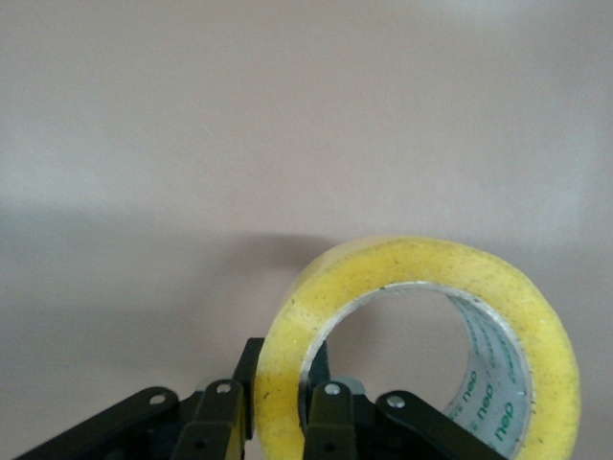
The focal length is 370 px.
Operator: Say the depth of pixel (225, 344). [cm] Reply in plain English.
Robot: Pixel (225, 344) sits 24.4 centimeters from the camera.
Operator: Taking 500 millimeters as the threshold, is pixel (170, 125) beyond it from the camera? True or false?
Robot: false
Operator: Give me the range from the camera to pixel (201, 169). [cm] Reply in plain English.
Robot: In this image, the depth of pixel (201, 169) is roughly 23.9 centimeters.
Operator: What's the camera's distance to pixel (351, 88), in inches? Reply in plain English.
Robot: From where the picture was taken, pixel (351, 88) is about 9.8 inches away.
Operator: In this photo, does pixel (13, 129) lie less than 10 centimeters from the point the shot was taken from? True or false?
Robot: false
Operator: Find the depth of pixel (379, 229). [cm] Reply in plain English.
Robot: The z-distance from the camera to pixel (379, 229) is 25.5 centimeters.
